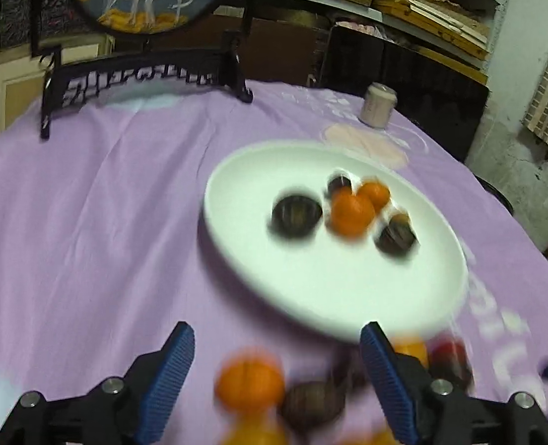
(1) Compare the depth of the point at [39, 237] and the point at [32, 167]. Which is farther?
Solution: The point at [32, 167]
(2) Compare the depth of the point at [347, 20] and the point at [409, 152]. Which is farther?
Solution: The point at [347, 20]
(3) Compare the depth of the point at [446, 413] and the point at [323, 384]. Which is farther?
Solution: The point at [323, 384]
